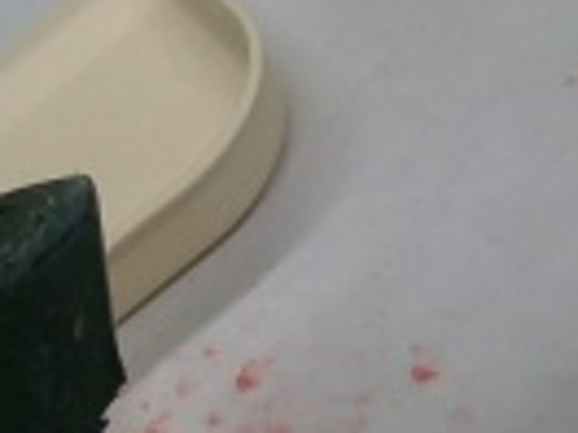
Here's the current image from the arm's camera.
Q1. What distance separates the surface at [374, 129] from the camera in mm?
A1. 193

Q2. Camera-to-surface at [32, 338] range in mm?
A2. 91

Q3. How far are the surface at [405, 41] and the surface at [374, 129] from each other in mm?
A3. 24

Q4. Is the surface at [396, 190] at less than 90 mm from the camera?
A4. No

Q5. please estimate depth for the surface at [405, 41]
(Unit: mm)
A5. 205

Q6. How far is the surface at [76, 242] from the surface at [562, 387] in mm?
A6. 82

